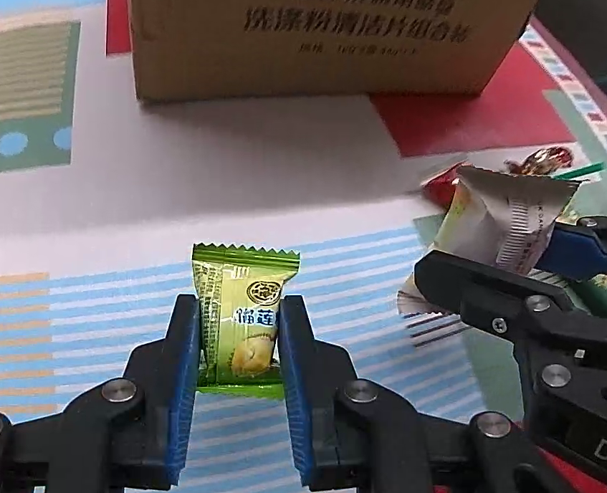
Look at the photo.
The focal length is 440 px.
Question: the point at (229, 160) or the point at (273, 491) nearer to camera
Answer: Looking at the point at (229, 160) and the point at (273, 491), the camera sits closer to the point at (273, 491).

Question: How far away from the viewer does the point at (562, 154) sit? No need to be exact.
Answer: From the viewpoint of this photo, the point at (562, 154) is 254 mm away.

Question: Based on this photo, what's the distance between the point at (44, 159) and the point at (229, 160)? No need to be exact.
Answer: A straight line from the point at (44, 159) to the point at (229, 160) would be 93 mm long.

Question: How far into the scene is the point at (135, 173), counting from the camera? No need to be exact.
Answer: Looking through the camera, the point at (135, 173) is about 193 mm away.

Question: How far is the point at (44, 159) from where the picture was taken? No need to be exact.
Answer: The point at (44, 159) appears at a camera distance of 185 mm.

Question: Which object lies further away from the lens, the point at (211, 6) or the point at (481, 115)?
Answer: Given the point at (211, 6) and the point at (481, 115), the farther one from the lens is the point at (481, 115).

